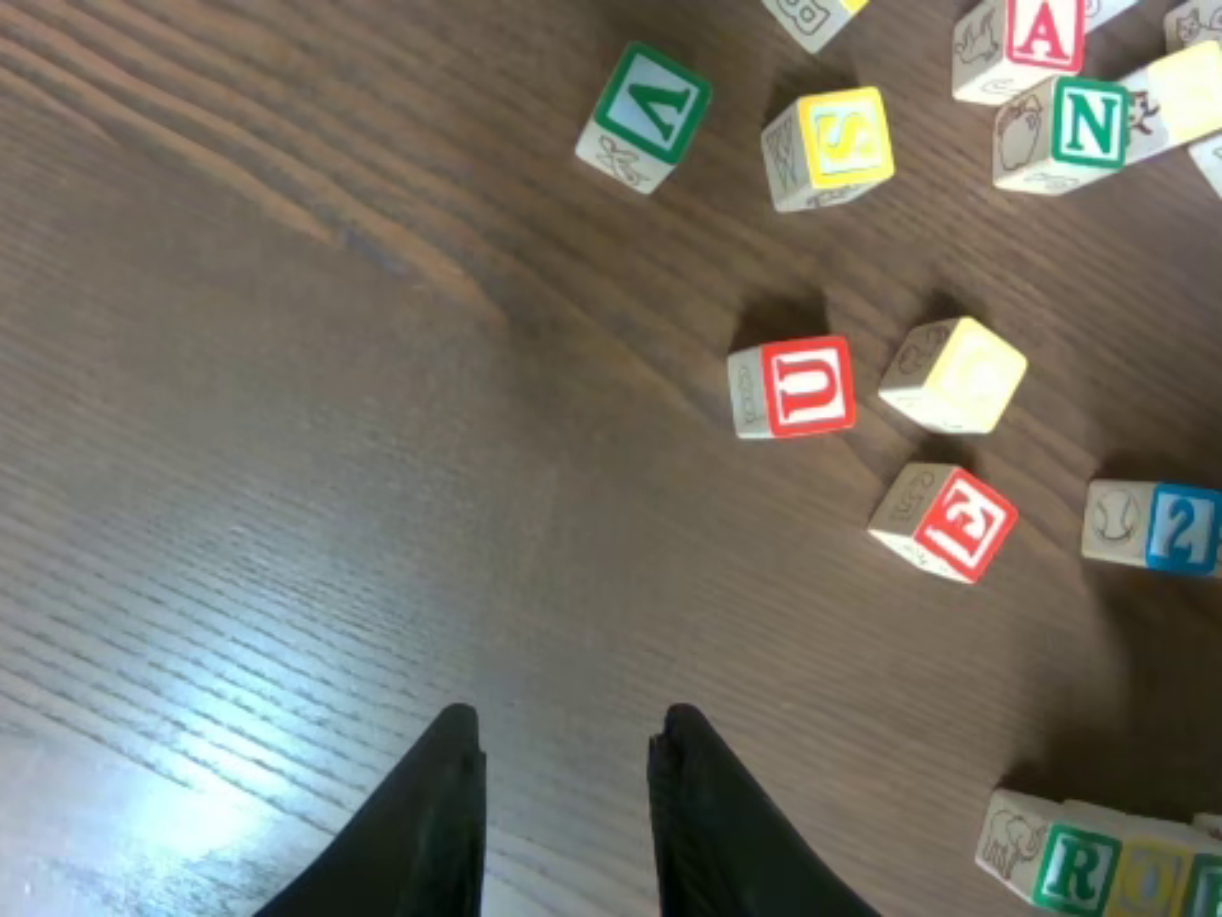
1. Cropping away the lower part of the picture bit by bit, which of the yellow-faced cube seen at x=958, y=368 or the yellow block seen at x=841, y=115 is the last to remain?
the yellow block
2. When the yellow-faced cube seen at x=958, y=368 is dragged toward the photo's centre, which side of it leads, left or right?
left
3. A puck slides from the yellow-faced cube seen at x=958, y=368 horizontally toward the left border of the image. Will it go over the image's central vertical line?
yes
4. Rotating the picture 90 degrees counterclockwise, which would sit farther left, the yellow block seen at x=841, y=115 or the yellow-faced cube seen at x=958, y=368?
the yellow block
5. Which side should I shove the yellow block seen at x=841, y=115 from, right or left, so it slides out of the frame across the more distant side edge?
right
